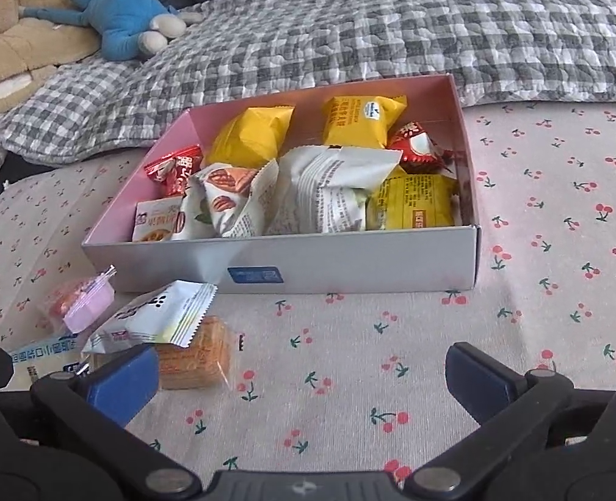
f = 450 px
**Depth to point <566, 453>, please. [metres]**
0.056 m.

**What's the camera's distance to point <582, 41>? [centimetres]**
33.7 cm.

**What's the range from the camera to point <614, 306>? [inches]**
8.0 in.

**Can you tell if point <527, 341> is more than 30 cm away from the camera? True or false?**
False.

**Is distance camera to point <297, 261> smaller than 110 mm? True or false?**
False.

